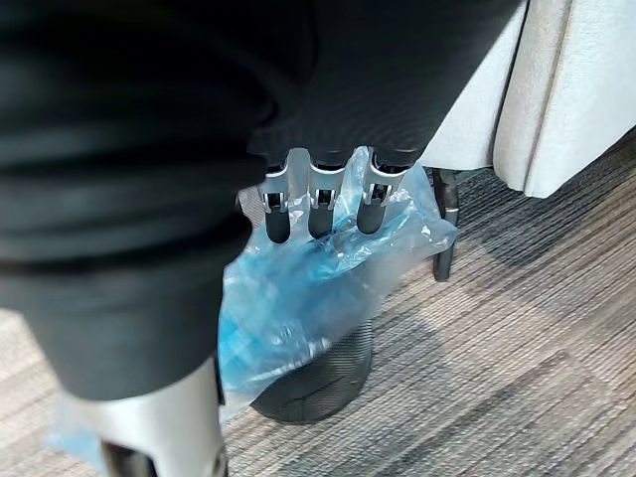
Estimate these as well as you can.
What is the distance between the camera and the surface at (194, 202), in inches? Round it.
2 in
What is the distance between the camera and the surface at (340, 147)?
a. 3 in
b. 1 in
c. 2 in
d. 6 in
a. 3 in
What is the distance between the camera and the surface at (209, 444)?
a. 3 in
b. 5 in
a. 3 in
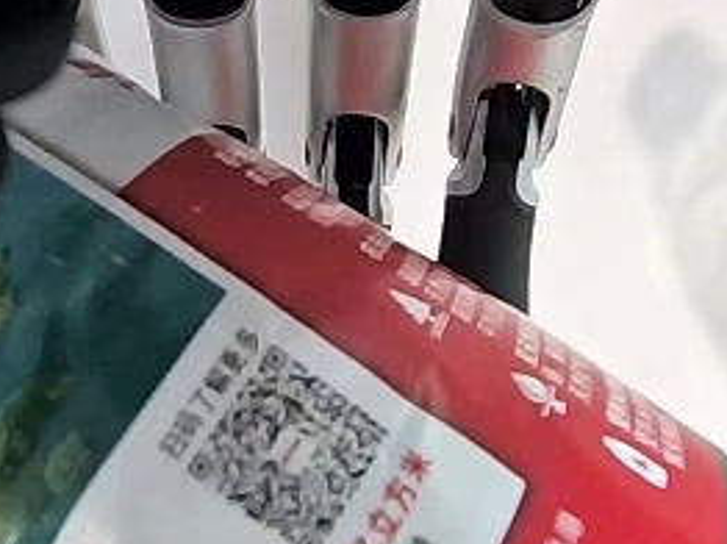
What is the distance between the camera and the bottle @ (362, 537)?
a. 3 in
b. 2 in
a. 3 in
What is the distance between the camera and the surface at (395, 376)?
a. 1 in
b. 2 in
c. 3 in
c. 3 in
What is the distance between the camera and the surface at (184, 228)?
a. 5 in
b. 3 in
b. 3 in
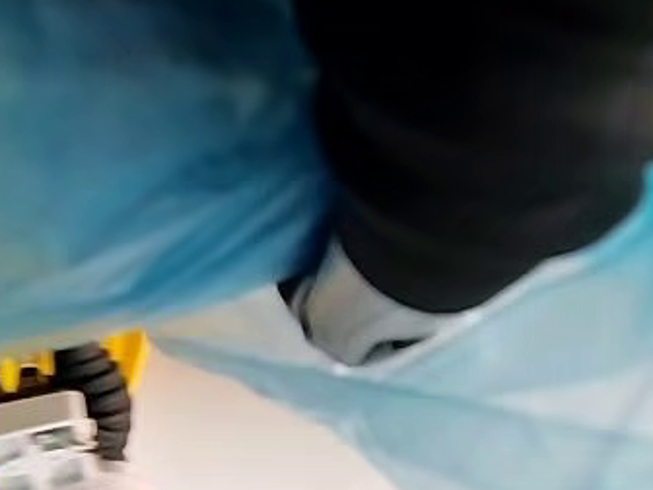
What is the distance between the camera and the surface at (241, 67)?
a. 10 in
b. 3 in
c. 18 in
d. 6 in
b. 3 in
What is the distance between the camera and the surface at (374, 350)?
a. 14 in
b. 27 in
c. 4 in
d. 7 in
c. 4 in
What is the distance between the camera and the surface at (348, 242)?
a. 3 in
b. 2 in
a. 3 in
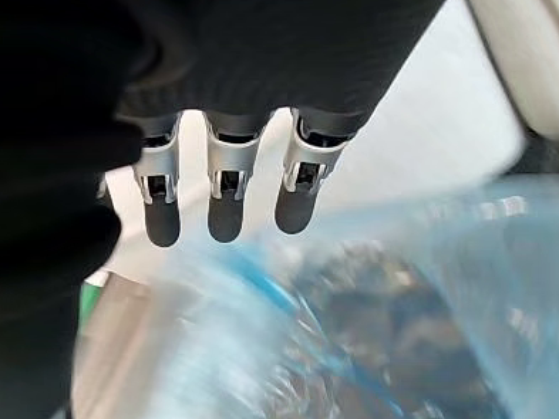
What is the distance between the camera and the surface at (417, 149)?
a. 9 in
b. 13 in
b. 13 in
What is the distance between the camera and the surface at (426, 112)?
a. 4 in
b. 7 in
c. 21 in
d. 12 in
d. 12 in
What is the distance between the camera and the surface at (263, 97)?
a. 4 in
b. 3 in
b. 3 in
